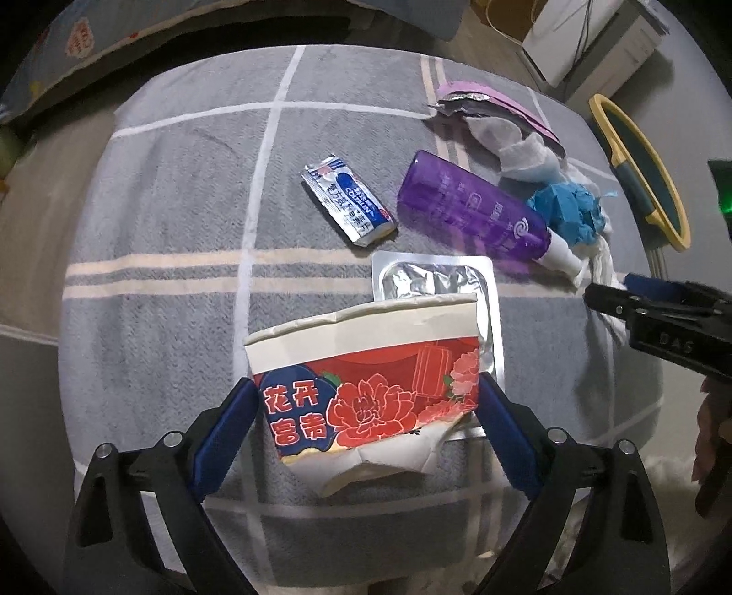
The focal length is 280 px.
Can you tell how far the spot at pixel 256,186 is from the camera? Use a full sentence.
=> The estimated depth of the spot at pixel 256,186 from the camera is 14 centimetres.
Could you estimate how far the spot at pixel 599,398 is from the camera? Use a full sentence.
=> The spot at pixel 599,398 appears at a camera distance of 14 centimetres.
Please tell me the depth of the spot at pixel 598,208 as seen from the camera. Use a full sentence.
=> The distance from the camera to the spot at pixel 598,208 comes out to 14 centimetres.
